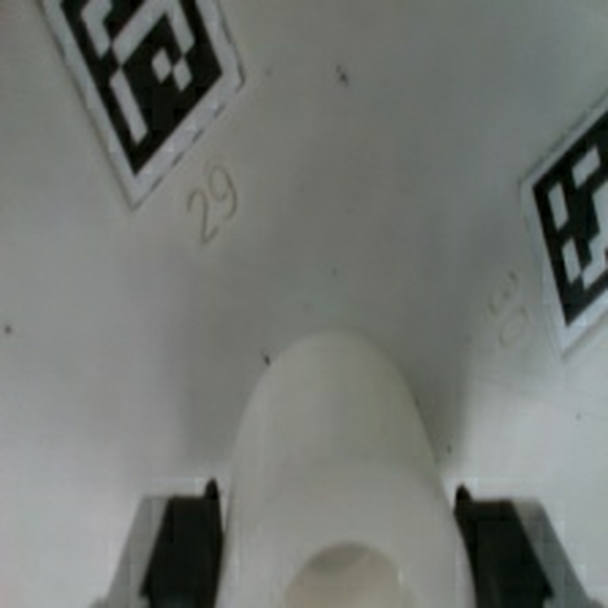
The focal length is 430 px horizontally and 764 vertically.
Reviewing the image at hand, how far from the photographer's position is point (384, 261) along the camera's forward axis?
0.280 ft

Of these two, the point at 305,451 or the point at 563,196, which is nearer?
the point at 305,451

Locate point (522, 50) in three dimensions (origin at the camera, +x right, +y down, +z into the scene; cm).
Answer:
(3.9, -2.6, 7.8)

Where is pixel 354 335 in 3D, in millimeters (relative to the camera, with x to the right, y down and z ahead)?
(9, 4, 88)

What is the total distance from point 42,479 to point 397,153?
0.266 ft

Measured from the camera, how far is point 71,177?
78mm

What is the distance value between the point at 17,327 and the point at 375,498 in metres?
0.07

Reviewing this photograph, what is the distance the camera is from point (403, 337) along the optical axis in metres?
0.09

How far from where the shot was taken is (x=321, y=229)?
0.273ft

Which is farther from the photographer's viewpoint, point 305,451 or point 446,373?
point 446,373

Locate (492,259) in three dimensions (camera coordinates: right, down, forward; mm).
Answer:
(37, -4, 86)

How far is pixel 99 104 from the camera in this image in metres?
0.08

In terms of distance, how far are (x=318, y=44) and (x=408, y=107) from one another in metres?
0.02

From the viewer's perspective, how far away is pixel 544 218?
8.5cm

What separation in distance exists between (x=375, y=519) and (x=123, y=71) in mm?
60

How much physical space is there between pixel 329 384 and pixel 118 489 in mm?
50

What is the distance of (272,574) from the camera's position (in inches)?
2.37

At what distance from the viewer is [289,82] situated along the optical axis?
78 mm

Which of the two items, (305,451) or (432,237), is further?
(432,237)

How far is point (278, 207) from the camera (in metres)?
0.08
